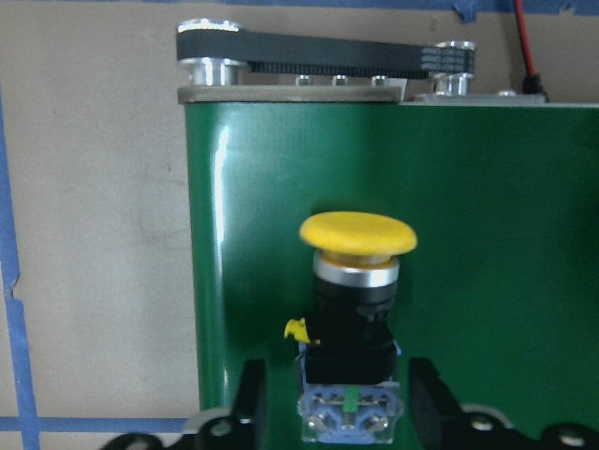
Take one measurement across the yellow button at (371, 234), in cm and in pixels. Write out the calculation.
True size ≈ 4.2 cm
Opposite edges: (299, 231), (415, 237)
Apparent size = sqrt((415 - 299)^2 + (237 - 231)^2) = 116 px
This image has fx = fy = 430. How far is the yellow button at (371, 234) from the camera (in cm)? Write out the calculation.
Depth = focal length * true size / apparent size = 430 * 4.2 / 116 = 15.6 cm
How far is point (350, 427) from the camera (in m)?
0.159
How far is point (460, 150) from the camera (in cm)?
16.1
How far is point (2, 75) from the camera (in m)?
0.218
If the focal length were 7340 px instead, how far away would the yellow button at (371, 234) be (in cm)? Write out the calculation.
Depth = focal length * true size / apparent size = 7340 * 4.2 / 116 = 265.8 cm
